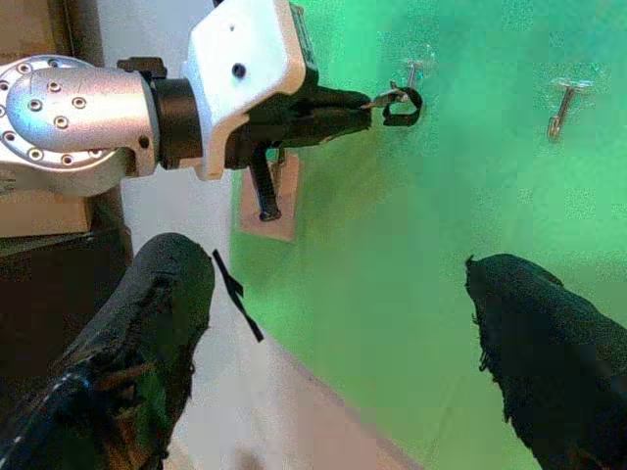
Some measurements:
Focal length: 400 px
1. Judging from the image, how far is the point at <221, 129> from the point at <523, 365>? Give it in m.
0.161 m
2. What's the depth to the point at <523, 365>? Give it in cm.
7.7 cm
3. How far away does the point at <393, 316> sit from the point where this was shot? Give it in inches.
12.4 in
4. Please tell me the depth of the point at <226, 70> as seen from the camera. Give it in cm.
17.8 cm
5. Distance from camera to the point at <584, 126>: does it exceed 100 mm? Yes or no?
Yes
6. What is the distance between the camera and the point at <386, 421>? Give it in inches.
13.8 in
